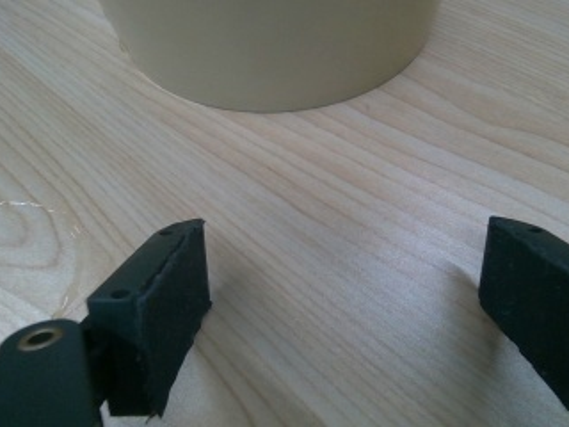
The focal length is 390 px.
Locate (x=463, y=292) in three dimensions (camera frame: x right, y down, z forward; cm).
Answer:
(4.9, 2.2, 10.1)

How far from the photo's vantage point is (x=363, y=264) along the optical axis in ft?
0.352

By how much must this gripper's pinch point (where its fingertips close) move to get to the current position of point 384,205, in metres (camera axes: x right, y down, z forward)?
(0.014, -0.011, 0.005)

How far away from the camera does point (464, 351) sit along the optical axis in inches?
3.70

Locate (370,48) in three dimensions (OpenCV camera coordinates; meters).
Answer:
(0.028, -0.053, 0.123)

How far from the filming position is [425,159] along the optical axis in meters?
0.124

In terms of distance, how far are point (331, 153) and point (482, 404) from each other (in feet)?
0.269

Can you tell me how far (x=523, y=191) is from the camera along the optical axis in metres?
0.116

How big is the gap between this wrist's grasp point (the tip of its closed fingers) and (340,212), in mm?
10

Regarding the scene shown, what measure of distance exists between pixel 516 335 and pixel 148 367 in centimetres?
7.1

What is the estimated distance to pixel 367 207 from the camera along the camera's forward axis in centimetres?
11.6

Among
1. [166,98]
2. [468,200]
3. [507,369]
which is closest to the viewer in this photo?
[507,369]

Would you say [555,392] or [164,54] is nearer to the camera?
[555,392]

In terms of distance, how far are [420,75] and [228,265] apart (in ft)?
0.329

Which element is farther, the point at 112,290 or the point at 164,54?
the point at 164,54

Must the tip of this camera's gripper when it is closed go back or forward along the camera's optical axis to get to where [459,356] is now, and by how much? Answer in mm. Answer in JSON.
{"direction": "back", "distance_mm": 18}

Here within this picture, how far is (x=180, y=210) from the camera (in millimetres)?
120

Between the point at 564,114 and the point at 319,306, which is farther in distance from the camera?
the point at 564,114

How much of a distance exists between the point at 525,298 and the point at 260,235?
0.226 feet

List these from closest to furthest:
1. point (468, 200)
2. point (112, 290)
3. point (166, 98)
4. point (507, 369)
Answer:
point (112, 290), point (507, 369), point (468, 200), point (166, 98)

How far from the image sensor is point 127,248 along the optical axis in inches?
4.51

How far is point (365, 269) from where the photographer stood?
0.350 feet

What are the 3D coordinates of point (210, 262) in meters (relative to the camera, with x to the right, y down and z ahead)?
(-0.021, 0.014, 0.111)

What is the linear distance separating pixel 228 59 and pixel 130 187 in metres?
0.050

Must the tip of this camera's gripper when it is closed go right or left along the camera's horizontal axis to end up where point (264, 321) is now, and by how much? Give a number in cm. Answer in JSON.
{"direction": "left", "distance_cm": 2.2}

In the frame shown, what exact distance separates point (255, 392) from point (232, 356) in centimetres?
1.0

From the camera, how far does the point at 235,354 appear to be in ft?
0.321
